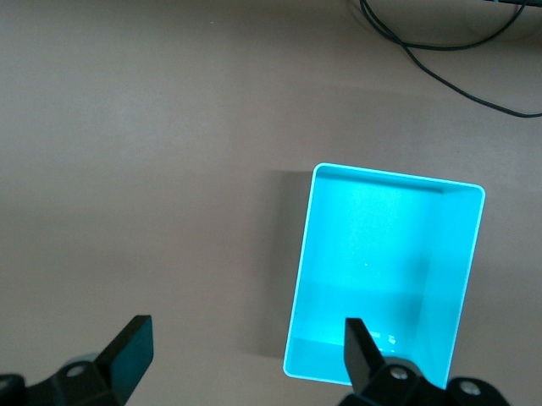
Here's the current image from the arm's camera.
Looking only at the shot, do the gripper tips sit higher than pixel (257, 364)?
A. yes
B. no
A
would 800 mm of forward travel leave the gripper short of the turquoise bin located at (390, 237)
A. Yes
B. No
B
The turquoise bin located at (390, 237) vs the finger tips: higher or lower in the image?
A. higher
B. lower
A
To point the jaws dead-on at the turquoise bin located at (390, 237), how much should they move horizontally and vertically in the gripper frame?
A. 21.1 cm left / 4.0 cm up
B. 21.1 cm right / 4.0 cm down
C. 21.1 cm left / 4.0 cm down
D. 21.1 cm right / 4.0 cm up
B
